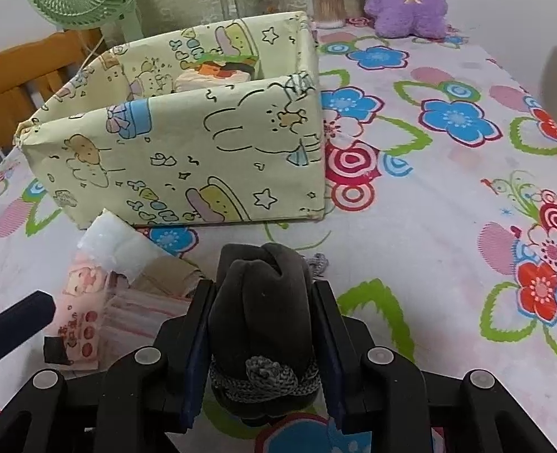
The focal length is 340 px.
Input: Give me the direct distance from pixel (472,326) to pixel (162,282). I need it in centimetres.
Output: The distance is about 16.8cm.
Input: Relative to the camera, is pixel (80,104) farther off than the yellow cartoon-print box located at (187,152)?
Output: yes
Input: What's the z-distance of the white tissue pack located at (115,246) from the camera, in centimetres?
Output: The depth is 19.6cm.
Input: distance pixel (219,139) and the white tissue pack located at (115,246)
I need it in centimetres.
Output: The distance is about 9.5cm.
